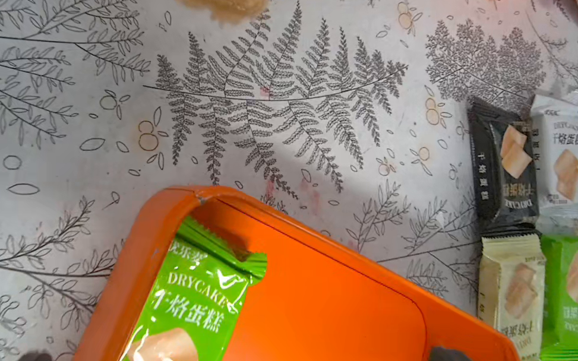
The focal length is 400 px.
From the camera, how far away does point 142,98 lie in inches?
6.98

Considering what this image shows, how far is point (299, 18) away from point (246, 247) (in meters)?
0.121

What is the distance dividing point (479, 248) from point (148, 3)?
0.821ft

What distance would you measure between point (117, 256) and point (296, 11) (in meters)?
0.151

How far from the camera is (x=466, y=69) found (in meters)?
0.288

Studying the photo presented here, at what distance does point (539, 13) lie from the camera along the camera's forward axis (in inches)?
13.02

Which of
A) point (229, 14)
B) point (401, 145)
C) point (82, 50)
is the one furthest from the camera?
point (401, 145)

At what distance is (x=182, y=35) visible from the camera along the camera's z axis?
0.187m

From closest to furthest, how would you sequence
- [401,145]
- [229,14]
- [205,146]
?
[229,14] → [205,146] → [401,145]

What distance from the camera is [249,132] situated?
0.674 ft

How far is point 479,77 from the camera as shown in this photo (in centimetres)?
29.4

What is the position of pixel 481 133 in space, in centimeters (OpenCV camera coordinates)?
(12.2, -3.0, 27.9)

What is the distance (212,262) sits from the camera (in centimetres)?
16.0

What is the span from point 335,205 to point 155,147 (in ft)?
0.342

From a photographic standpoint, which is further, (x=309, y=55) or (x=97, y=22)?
(x=309, y=55)

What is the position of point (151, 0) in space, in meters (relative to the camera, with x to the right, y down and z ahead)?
(-0.066, -0.081, 0.179)

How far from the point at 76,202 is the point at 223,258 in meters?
0.068

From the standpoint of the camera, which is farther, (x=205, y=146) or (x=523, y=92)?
(x=523, y=92)

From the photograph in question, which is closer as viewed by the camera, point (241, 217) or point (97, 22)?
point (97, 22)

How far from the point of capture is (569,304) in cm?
31.3

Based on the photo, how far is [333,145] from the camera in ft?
0.760

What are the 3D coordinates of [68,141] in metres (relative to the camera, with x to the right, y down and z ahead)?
(-0.096, -0.016, 0.162)

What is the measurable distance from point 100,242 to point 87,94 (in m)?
0.061
